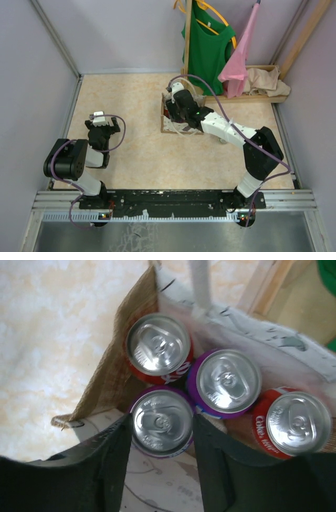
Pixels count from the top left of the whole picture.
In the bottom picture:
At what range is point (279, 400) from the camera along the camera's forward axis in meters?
0.173

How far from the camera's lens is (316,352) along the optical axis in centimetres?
14.0

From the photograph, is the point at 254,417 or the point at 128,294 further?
the point at 254,417

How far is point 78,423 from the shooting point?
0.146 metres

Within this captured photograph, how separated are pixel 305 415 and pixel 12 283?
0.407 metres

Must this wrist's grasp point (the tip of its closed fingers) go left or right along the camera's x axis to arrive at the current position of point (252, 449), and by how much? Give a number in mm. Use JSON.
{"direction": "right", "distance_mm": 38}

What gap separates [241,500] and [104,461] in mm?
49

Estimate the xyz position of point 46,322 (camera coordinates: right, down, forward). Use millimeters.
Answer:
(-175, -94, 294)

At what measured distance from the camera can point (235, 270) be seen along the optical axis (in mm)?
299

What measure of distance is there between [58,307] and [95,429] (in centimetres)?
22.8

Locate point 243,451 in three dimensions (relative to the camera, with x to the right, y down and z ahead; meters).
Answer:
(0.030, 0.025, 0.080)

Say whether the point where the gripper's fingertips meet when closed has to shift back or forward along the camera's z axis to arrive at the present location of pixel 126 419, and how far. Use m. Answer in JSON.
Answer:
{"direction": "back", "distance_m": 0.022}

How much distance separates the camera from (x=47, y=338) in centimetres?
29.2

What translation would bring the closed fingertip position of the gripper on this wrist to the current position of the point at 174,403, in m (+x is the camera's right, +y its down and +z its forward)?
(0.010, -0.007, 0.020)

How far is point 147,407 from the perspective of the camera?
6.63 inches

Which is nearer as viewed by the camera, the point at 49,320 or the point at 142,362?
the point at 142,362

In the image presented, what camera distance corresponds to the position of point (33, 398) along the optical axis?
28.5 cm

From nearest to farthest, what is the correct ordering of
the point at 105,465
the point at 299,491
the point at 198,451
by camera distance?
the point at 299,491
the point at 105,465
the point at 198,451

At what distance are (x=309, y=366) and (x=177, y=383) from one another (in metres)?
0.106

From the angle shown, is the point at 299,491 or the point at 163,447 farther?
the point at 163,447

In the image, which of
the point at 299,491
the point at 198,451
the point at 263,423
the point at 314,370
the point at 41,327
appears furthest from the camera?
the point at 41,327

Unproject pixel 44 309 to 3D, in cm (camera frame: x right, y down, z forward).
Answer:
(-17.9, -11.3, 29.6)

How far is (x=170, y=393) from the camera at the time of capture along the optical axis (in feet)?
0.558

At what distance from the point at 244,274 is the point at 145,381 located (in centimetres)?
23.8

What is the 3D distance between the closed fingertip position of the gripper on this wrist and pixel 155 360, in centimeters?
4.9

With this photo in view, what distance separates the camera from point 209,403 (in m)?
0.172
